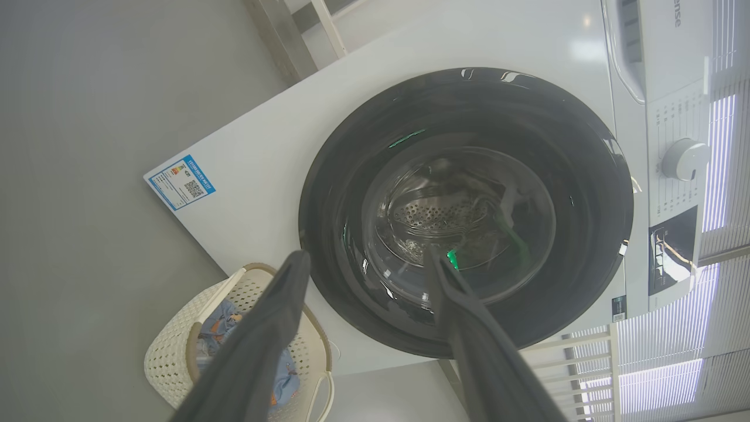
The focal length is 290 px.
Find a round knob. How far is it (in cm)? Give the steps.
Pixel: (682, 159)
Edges: (681, 180), (689, 138)
Apparent span = sqrt((689 - 681)**2 + (180 - 138)**2) = 43 px
Actual span ~ 5.6 cm
Distance from the camera = focal length * actual span / apparent span = 290 * 5.6 / 43 = 37.8 cm
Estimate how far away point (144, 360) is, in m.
0.407
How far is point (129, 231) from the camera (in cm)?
45.7
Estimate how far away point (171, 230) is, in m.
0.524
